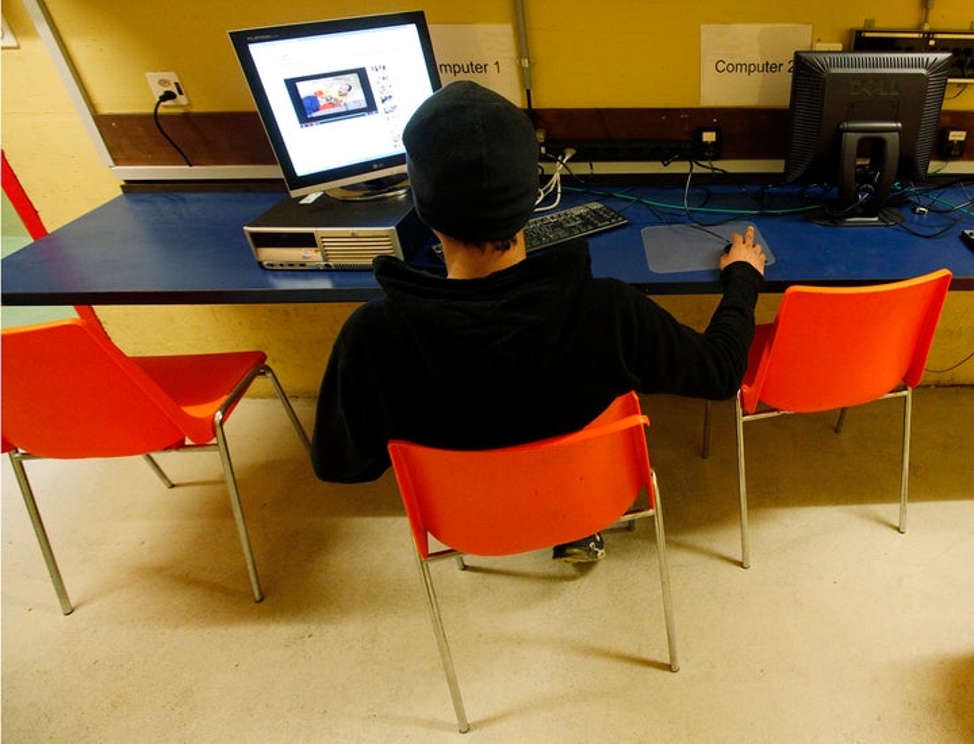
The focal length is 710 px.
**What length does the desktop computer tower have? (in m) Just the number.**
0.35

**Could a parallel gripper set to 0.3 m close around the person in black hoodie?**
no

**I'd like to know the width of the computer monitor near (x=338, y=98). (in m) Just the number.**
0.37

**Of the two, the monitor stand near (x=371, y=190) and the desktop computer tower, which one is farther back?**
monitor stand

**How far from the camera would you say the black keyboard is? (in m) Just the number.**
1.45

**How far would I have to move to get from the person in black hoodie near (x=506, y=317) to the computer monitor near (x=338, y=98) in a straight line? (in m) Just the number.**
0.82

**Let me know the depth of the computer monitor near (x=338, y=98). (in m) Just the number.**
1.47

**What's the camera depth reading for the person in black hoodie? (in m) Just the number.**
0.91

